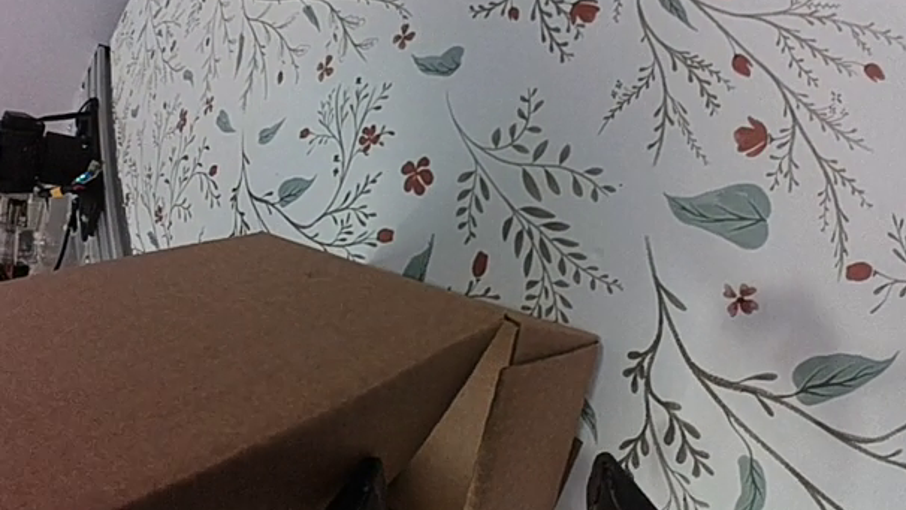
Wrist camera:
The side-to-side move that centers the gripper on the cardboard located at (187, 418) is 1.7 inches left.
